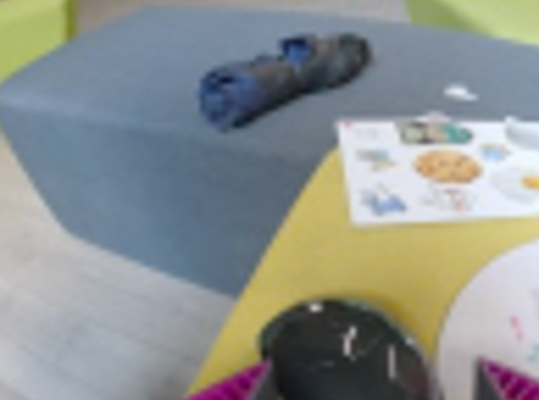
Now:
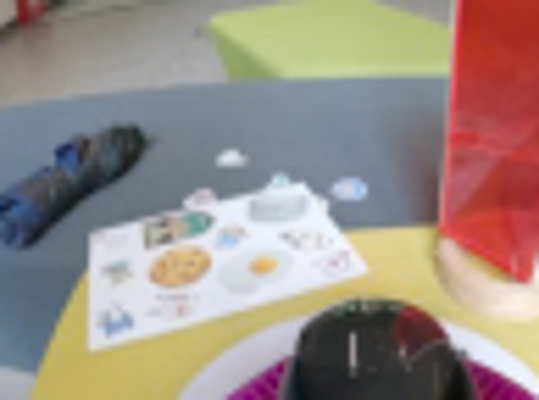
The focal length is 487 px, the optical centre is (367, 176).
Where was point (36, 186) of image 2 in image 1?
[260, 68]
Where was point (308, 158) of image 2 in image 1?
[536, 109]
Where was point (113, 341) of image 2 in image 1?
[385, 220]
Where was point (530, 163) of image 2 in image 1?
out of view
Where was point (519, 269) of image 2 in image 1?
out of view
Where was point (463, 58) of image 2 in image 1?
out of view
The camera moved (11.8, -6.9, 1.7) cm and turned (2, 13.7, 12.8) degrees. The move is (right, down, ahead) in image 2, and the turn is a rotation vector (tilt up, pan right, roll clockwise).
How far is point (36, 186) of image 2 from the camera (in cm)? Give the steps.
Same point in image 1: (260, 68)
Lens distortion: too large to triangulate
Depth by eye ≈ 45.1 cm
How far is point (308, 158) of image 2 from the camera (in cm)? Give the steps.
Same point in image 1: (536, 109)
Lens distortion: too large to triangulate
Depth by eye ≈ 58.8 cm
